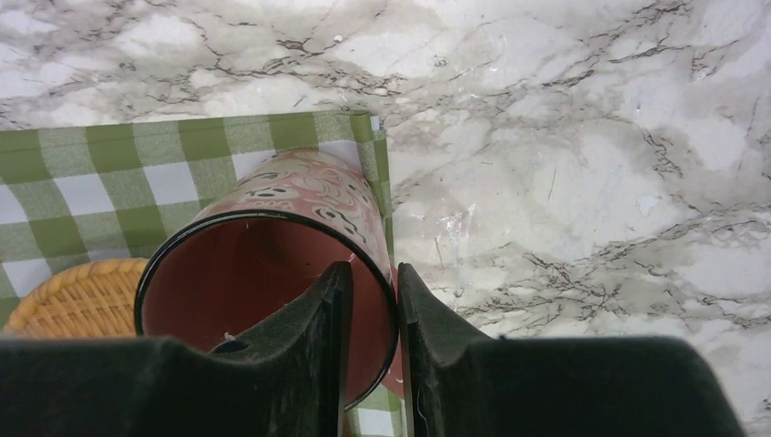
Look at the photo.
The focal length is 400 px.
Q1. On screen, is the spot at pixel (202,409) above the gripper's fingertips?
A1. No.

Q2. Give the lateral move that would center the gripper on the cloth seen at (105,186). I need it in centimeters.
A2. Roughly 15.7 cm left.

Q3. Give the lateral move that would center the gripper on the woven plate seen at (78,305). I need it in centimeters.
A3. Roughly 18.0 cm left.

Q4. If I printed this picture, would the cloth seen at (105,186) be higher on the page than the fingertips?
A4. Yes.

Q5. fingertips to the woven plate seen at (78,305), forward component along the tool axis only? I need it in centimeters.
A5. 3.0 cm more.

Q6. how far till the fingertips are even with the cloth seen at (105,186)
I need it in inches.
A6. 3.1 in along the approach axis.

